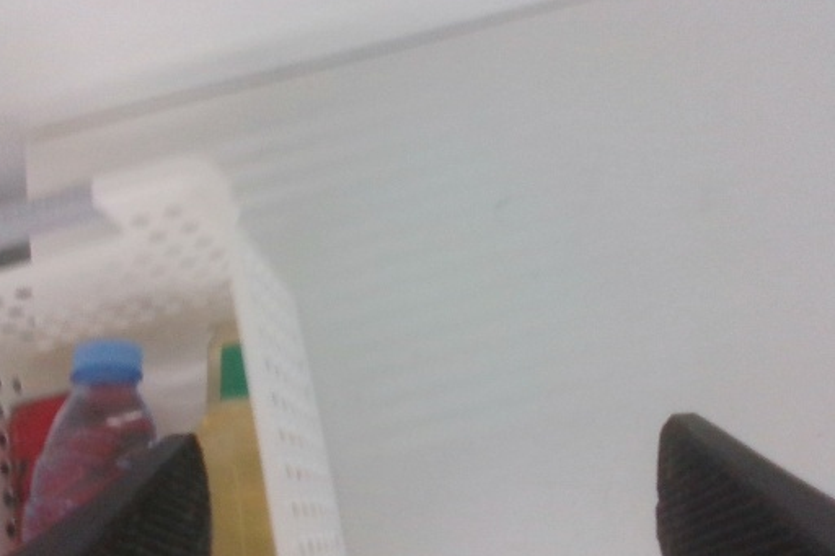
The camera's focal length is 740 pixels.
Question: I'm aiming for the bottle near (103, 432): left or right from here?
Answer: Left

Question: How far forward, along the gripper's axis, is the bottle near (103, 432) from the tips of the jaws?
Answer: 20 centimeters

